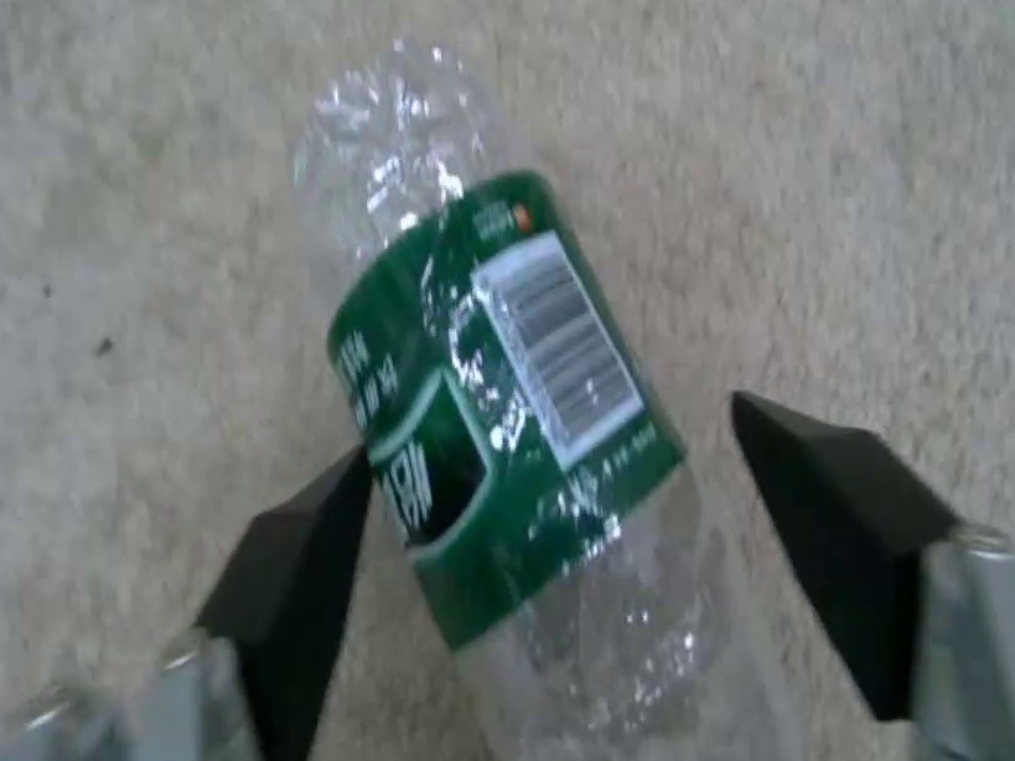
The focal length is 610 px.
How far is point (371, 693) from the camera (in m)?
0.130
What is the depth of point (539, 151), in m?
0.161
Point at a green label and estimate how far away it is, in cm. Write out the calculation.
Location: (513, 424)
Edge pixels: (372, 466), (621, 337)
Size in the image = √((621 - 372)² + (466 - 337)²) = 280 px
Real size ≈ 4.4 cm
Distance from the camera = focal length · real size / size in the image = 610 · 4.4 / 280 = 9.6 cm
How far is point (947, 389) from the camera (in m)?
0.150
